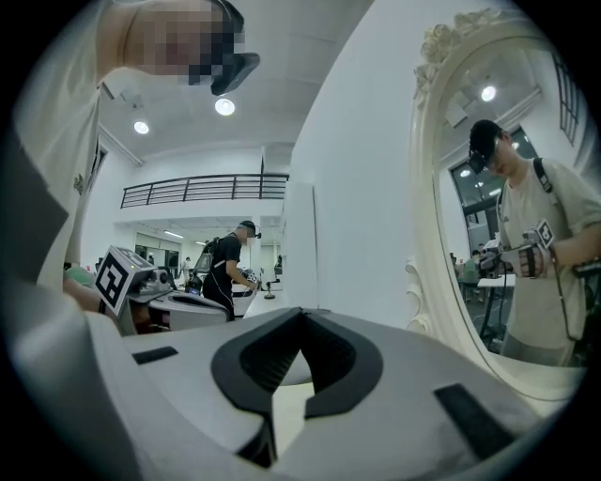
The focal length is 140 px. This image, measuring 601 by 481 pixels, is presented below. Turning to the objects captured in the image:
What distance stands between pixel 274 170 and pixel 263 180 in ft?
2.048

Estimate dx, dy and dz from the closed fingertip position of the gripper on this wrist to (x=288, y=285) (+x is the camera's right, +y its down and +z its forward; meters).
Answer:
(-0.088, 0.314, 0.974)

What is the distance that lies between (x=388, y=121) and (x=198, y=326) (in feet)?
2.078

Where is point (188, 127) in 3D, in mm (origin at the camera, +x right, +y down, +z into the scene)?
(-3356, -3317, 2905)

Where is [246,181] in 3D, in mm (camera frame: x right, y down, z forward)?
(-1492, -1556, 3613)

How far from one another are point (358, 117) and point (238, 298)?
2643 millimetres

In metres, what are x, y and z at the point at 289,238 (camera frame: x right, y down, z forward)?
(-0.090, -0.002, 1.140)

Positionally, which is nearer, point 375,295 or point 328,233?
point 375,295

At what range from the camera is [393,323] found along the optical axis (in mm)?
339

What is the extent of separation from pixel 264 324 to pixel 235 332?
1.9 cm

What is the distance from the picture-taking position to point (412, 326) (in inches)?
9.63

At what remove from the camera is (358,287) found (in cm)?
55.1

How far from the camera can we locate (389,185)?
0.364 metres

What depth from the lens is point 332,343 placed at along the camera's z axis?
0.069m

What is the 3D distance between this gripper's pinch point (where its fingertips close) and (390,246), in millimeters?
382

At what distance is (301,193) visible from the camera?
121.8cm

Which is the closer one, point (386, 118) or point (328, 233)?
point (386, 118)

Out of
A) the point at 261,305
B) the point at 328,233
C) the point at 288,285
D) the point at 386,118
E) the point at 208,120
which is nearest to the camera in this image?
the point at 386,118

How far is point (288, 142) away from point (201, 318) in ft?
15.467

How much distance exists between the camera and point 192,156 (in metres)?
3.539

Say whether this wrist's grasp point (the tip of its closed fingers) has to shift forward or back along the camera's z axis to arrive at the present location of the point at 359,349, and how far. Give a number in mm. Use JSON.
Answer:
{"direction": "back", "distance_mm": 56}

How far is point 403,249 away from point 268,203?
3.487 metres

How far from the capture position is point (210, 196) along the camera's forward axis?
345.6 centimetres

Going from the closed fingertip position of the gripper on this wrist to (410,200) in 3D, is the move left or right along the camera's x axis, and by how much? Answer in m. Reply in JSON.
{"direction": "right", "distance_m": 0.265}

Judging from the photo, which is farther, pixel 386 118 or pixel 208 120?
pixel 208 120

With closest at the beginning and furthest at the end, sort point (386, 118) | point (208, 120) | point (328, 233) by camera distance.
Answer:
point (386, 118) < point (328, 233) < point (208, 120)

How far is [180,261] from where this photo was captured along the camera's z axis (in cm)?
505.2
